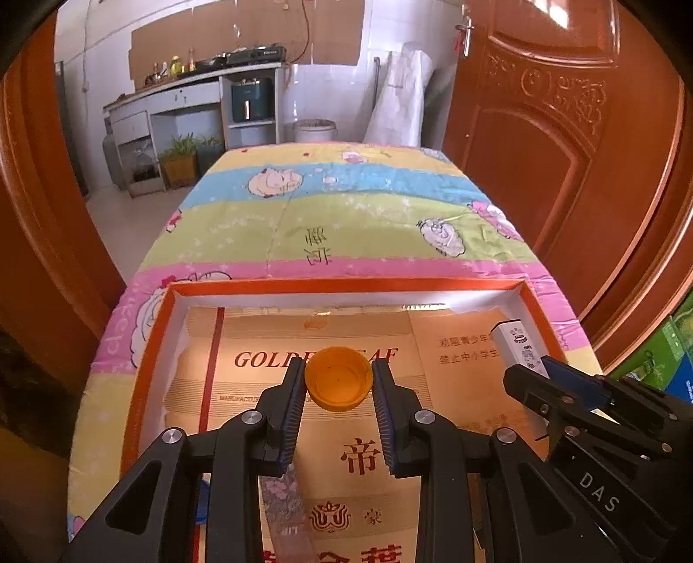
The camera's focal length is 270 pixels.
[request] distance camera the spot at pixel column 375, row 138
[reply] 134.7 centimeters
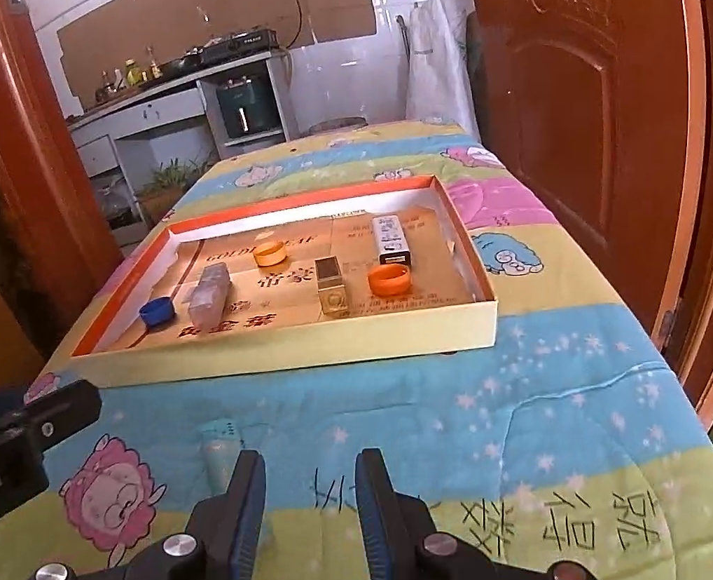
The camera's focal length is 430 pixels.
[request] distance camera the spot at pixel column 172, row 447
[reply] 22.5 centimeters
